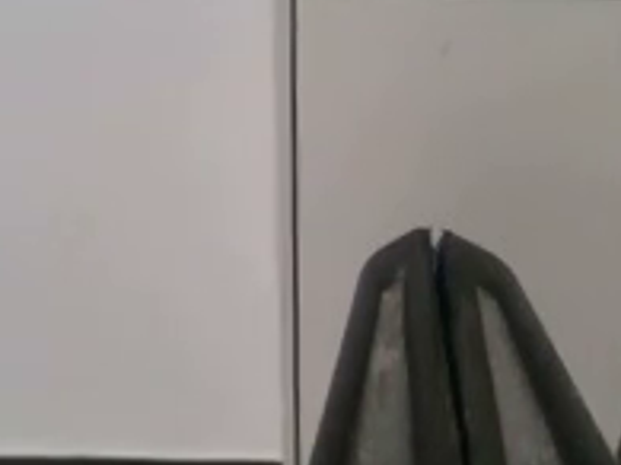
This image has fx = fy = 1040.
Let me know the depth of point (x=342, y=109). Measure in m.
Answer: 0.634
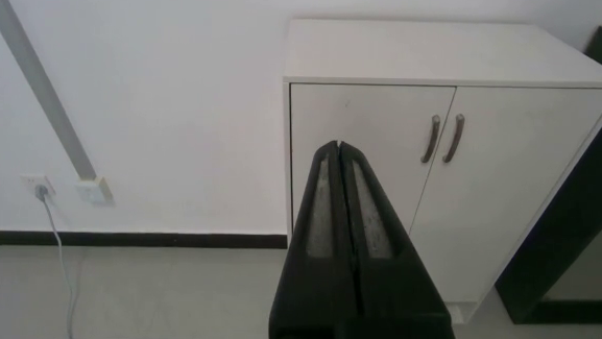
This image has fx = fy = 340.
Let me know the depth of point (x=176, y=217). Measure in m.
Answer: 1.146
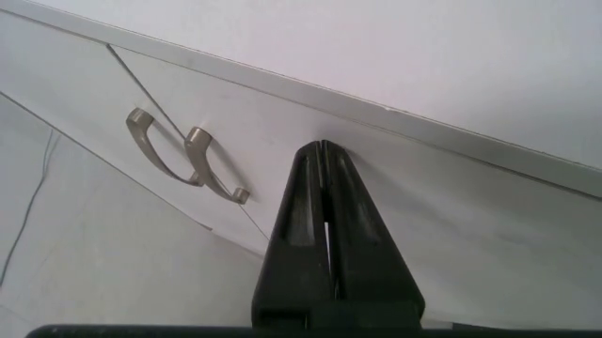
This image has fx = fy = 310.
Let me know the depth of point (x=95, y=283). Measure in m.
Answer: 0.982
